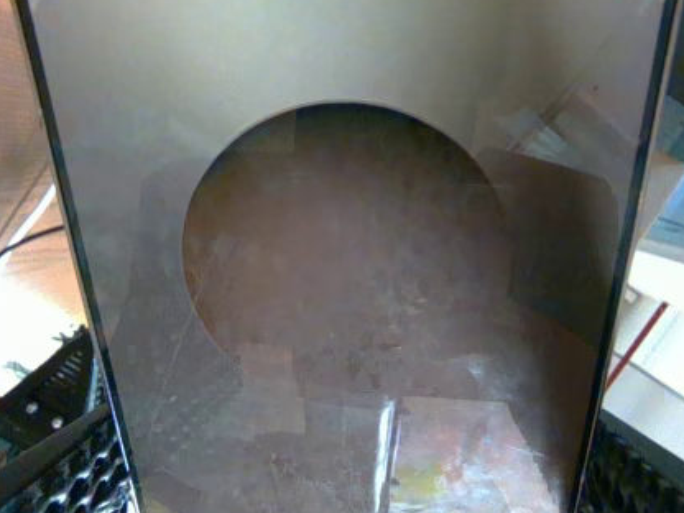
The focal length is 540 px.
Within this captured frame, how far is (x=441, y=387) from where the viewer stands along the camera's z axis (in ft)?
0.280

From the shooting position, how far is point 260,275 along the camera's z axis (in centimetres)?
7.9

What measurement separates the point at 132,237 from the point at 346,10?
0.043 metres

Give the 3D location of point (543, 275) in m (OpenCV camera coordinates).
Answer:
(0.029, 0.003, 0.076)

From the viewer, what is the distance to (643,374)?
2.772m

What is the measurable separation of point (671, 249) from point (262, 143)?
2472mm

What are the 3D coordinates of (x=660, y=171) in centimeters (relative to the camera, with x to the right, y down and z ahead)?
(55.7, -14.8, 91.6)

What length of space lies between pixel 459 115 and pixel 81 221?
0.055m

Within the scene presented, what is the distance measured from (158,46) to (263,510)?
0.079m

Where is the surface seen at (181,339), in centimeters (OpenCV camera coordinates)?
(-2.5, 1.3, 8.4)

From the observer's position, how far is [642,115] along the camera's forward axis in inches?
2.66

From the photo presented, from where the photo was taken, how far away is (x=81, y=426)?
0.279 feet

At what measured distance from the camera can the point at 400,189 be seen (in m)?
0.073

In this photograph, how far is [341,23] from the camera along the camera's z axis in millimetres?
66

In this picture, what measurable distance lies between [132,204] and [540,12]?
6.0cm

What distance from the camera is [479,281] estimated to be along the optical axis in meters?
0.078

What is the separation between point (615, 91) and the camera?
67mm

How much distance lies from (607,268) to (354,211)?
3.7 cm
